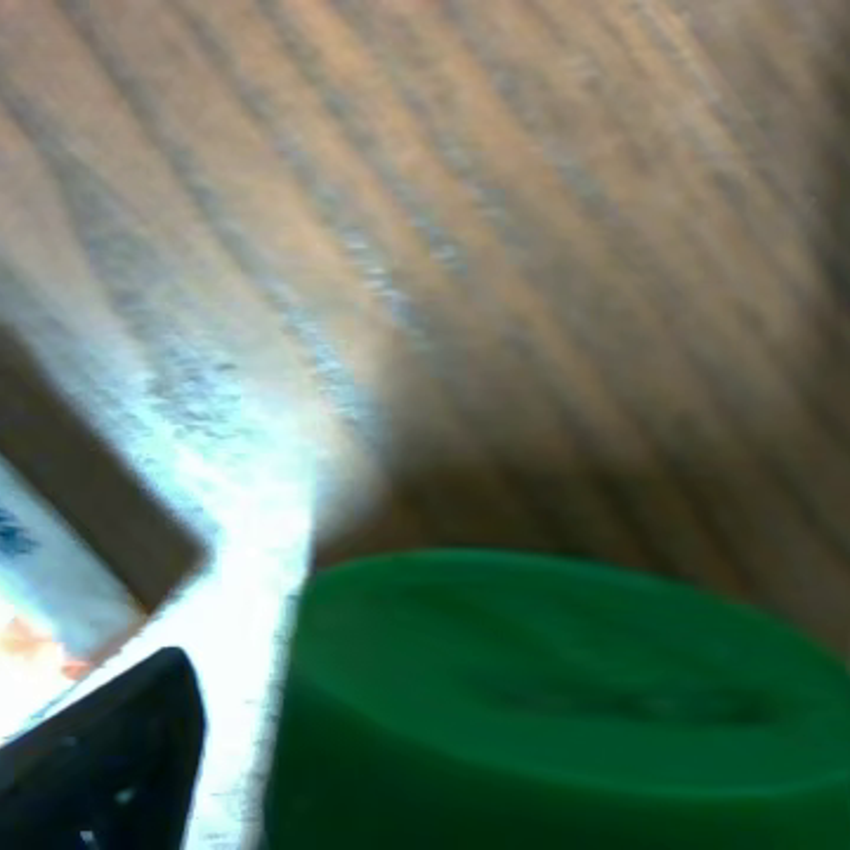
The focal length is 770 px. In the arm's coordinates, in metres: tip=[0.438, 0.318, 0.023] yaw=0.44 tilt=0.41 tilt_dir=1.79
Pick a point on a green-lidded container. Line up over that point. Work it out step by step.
Green-lidded container: at (551, 704)
Spot straight below the gripper: (526, 663)
Offset right in the picture ≈ 0.003 m
Offset up in the picture ≈ -0.005 m
Picture right, in the arm's axes = (cos(yaw), sin(yaw)) = (cos(0.44), sin(0.44)) = (0.905, 0.426)
Picture up, in the arm's axes = (-sin(yaw), cos(yaw)) = (-0.426, 0.905)
Move = offset right × picture right + offset up × picture up = 0.003 × (0.905, 0.426) + (-0.005) × (-0.426, 0.905) = (0.005, -0.003) m
Target = tip + move = (0.438, 0.318) + (0.005, -0.003) = (0.443, 0.315) m
Length of the move = √(0.005² + (-0.003)²) = 0.006 m
Already lined up (within 0.02 m)? 0.006 < 0.02, so yes
